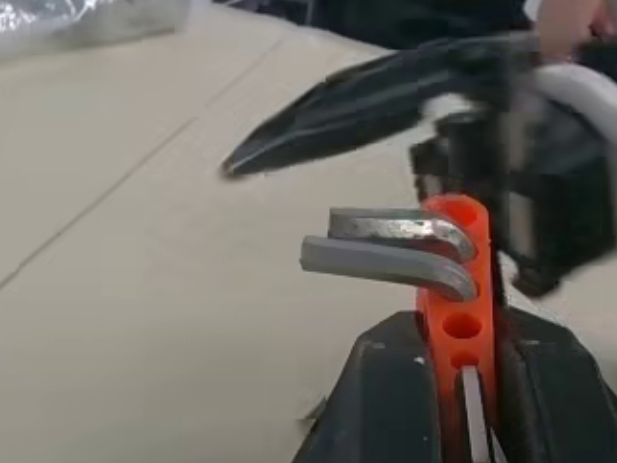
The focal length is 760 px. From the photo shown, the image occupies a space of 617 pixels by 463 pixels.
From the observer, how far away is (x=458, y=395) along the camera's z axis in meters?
0.080

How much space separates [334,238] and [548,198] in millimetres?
111

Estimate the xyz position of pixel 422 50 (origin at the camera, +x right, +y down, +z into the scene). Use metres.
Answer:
(0.030, -0.047, 0.200)

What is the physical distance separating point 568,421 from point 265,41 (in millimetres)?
688

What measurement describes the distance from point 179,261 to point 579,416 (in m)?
0.339

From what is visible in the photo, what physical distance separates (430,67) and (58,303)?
228 mm

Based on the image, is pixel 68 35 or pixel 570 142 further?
pixel 68 35

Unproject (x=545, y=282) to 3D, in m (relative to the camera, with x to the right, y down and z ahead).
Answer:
(0.066, 0.014, 0.206)

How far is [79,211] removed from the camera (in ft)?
1.386

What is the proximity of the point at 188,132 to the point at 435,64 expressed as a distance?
0.346 meters

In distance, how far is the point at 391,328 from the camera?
87 millimetres

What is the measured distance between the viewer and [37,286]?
0.363 m

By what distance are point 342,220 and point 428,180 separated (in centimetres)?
13.4

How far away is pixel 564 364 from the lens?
74 mm

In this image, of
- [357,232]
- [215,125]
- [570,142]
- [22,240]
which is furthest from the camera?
[215,125]

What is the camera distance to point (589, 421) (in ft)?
0.220

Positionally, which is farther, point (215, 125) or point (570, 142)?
point (215, 125)

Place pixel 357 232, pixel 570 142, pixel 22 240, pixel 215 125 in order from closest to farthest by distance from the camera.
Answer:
pixel 357 232 < pixel 570 142 < pixel 22 240 < pixel 215 125

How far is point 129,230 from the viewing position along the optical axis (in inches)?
16.22

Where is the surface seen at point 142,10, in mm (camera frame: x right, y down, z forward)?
(-138, -187, 669)

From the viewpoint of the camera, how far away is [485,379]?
3.20 inches

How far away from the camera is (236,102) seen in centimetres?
58.2
